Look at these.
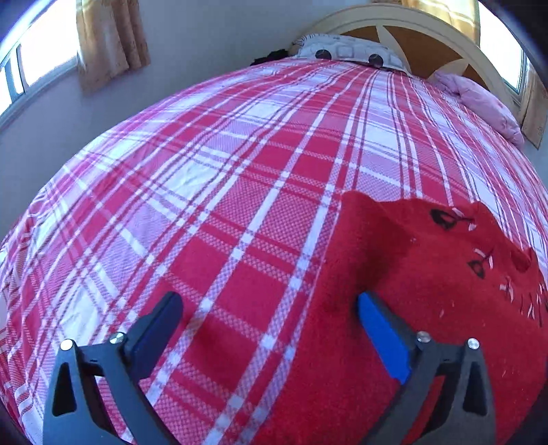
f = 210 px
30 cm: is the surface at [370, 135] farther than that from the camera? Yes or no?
No.
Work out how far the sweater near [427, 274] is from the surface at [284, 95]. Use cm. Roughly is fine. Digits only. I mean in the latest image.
35
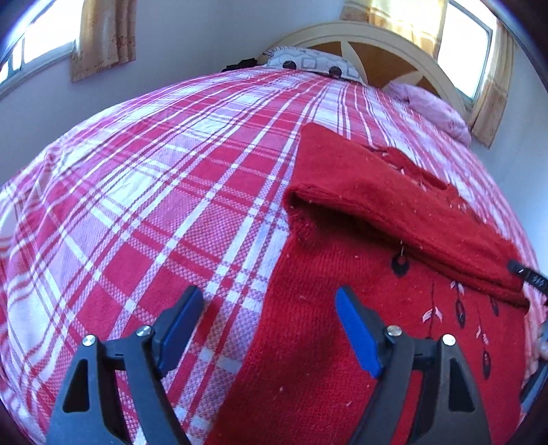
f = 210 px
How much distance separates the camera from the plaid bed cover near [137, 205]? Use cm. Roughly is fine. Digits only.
15
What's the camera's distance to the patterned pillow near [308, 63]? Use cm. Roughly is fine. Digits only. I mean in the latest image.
88
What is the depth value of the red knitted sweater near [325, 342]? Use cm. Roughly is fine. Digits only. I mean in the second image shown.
10
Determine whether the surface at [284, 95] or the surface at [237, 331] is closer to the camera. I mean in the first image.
surface at [237, 331]
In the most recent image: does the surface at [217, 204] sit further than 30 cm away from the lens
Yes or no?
No.
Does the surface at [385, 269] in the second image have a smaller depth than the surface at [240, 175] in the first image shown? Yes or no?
Yes.
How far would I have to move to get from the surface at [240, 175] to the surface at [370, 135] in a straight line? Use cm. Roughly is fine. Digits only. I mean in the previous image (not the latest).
16
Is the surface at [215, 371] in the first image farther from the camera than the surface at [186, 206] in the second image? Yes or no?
No.
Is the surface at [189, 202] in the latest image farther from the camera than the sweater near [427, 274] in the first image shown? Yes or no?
Yes.
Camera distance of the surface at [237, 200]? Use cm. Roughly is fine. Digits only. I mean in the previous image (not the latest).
16
